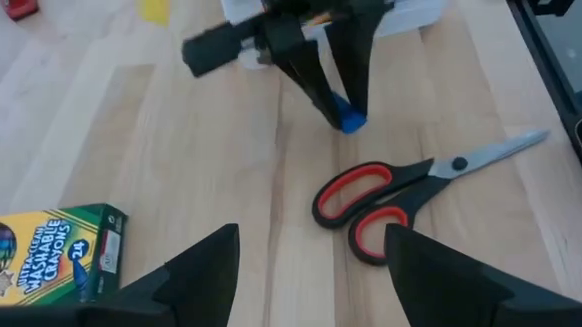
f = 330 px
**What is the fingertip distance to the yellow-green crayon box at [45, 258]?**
Looks like 214 mm.

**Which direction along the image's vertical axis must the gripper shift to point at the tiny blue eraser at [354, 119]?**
Up in the wrist-cam view.

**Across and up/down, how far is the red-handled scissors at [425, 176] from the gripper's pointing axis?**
The in-plane displacement from the gripper axis to the red-handled scissors at [425, 176] amounts to 95 mm right and 22 mm down.

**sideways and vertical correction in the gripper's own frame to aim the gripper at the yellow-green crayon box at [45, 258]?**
Move the gripper 178 mm left and 71 mm down.

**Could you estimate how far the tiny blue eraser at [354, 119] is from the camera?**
Roughly 241 mm.

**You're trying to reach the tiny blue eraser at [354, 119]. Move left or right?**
Right, judging by the image.

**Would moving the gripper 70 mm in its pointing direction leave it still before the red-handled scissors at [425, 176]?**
Yes

